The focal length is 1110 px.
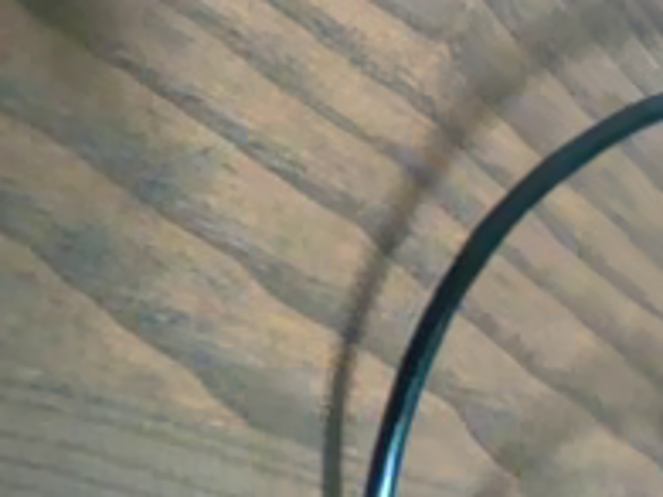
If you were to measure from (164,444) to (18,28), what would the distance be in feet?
0.229

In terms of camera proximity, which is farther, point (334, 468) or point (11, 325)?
point (334, 468)

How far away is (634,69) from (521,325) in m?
0.054

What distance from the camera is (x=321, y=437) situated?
0.650 feet

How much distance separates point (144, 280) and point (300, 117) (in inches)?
1.45

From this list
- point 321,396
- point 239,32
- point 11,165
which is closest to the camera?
point 11,165

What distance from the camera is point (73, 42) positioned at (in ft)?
0.475

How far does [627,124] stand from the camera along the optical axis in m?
0.240

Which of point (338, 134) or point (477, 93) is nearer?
point (338, 134)

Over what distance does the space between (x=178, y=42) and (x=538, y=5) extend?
0.080 m

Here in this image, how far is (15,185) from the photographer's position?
143 millimetres

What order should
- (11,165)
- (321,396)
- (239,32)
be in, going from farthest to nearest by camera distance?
(321,396)
(239,32)
(11,165)

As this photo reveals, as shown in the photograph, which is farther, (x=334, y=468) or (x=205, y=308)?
(x=334, y=468)

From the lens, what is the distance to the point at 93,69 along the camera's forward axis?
14.8 cm

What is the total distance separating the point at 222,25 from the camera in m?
0.162

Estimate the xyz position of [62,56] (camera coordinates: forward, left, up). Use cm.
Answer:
(14.4, 3.5, 2.6)

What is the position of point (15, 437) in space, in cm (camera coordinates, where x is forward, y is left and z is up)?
(15.2, 4.5, -2.7)

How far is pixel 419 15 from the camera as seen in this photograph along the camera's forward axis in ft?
0.627

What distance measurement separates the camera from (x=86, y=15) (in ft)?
0.477

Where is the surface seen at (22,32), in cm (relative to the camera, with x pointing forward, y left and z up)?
(13.9, 4.0, 2.8)

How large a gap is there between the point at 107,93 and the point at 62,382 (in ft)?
0.137

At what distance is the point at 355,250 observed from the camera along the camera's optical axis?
0.193m

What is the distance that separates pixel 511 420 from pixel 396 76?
0.270 feet
